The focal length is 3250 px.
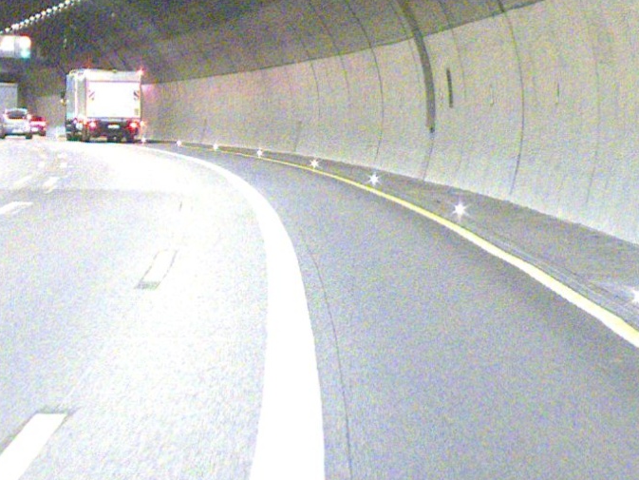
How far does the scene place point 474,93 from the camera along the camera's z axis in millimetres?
65218

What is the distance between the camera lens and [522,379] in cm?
1912

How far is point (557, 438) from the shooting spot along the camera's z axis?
1563 cm

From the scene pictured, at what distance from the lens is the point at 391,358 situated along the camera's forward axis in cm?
2038

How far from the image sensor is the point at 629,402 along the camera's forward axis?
17.6 m

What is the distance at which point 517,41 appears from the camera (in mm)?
55051

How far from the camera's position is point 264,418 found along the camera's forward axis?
1648 cm

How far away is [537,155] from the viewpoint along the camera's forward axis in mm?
52891
